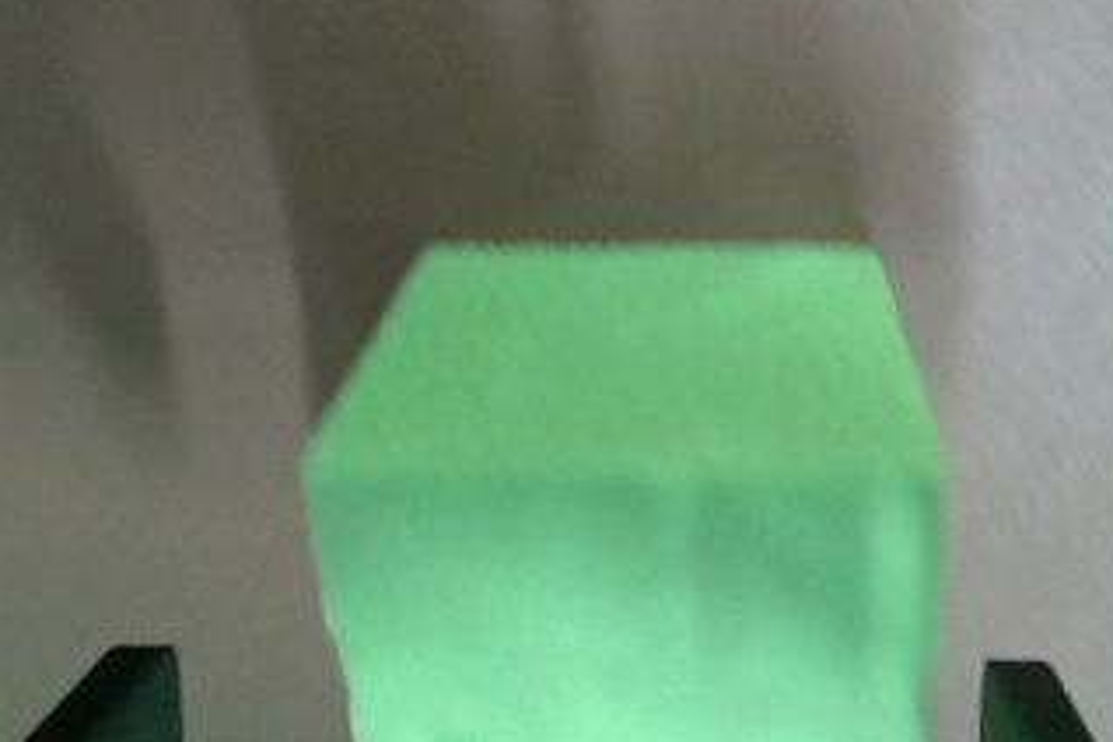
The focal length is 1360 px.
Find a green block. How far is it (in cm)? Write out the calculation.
Location: (624, 481)
Edges: (323, 598), (936, 598)
Size in pixels = 936 − 323 = 613 px
Actual size ≈ 5.9 cm
Distance = focal length × actual size / size in pixels = 1360 × 5.9 / 613 = 13.1 cm
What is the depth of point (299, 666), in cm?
20.4
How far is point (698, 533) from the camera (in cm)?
12.9
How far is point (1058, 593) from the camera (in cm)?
19.6
